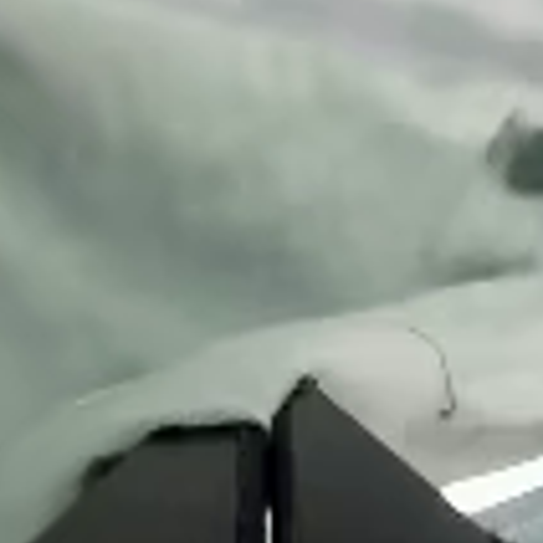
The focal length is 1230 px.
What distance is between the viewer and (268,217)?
33.8 cm

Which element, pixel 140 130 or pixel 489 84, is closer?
pixel 140 130

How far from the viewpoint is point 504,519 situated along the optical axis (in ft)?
1.688

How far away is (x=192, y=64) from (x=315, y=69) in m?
0.050

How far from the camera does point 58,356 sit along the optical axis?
289mm

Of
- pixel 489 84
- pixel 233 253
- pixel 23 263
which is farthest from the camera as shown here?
pixel 489 84

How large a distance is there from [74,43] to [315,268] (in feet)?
0.386

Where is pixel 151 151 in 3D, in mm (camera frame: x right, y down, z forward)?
(-29, -29, 298)

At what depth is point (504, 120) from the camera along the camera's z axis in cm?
42.2

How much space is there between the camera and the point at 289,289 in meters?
0.354

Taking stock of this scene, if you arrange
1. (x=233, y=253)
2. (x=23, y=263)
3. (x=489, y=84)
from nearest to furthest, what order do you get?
(x=23, y=263)
(x=233, y=253)
(x=489, y=84)

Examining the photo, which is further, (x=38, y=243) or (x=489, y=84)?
(x=489, y=84)

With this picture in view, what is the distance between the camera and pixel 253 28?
1.041 ft

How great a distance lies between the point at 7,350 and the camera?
0.911ft

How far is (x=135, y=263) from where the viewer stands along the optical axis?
0.305 metres

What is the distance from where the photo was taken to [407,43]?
0.369 metres

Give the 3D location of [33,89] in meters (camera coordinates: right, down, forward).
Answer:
(-0.052, -0.039, 0.266)

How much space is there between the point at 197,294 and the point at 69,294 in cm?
4.6

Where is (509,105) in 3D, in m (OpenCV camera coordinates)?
(0.082, -0.058, 0.422)

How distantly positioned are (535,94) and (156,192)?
0.185m

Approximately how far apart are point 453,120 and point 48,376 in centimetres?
17.2

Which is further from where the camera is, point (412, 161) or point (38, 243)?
point (412, 161)

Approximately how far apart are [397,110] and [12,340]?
0.149 metres
